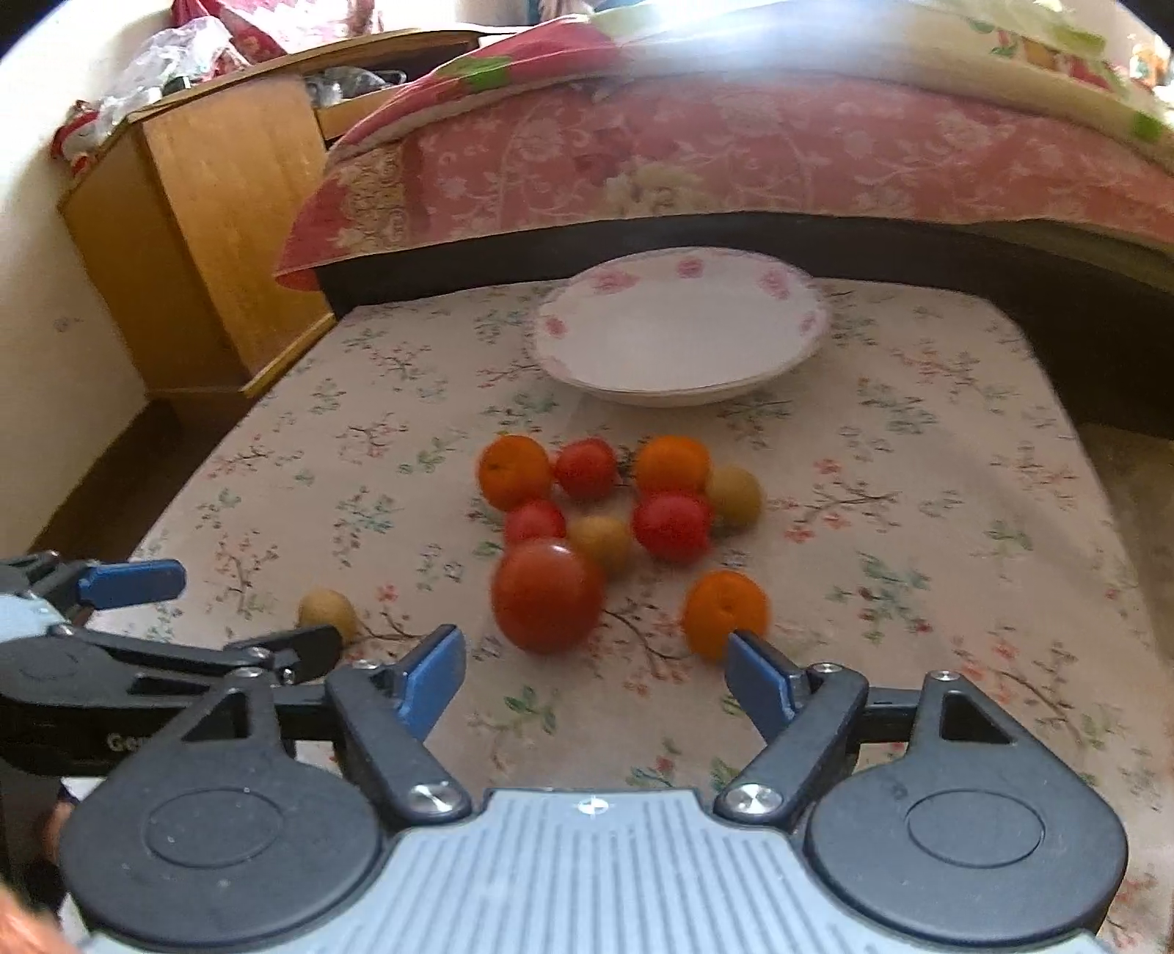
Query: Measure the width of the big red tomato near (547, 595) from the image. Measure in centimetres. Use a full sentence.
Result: The width across the big red tomato near (547, 595) works out to 4.1 cm.
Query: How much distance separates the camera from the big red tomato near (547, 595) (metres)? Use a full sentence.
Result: In this image, the depth of the big red tomato near (547, 595) is roughly 0.186 m.
